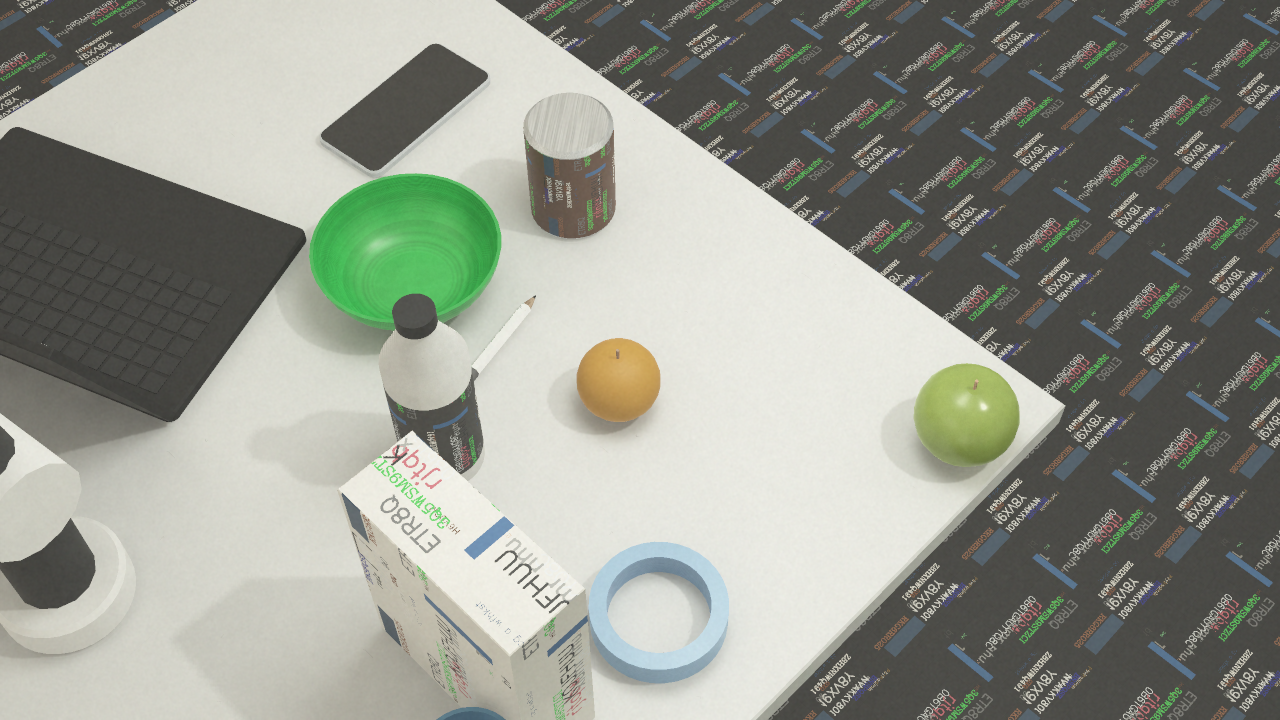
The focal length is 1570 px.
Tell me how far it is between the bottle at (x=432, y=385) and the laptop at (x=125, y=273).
0.37m
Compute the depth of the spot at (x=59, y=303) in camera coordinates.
1.30m
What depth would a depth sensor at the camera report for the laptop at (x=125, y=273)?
1.32m
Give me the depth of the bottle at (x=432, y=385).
1.10m
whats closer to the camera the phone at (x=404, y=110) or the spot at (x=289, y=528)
the spot at (x=289, y=528)
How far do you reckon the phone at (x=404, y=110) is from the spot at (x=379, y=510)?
0.56m
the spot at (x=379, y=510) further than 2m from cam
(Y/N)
N
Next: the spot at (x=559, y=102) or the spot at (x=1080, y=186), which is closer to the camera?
the spot at (x=559, y=102)
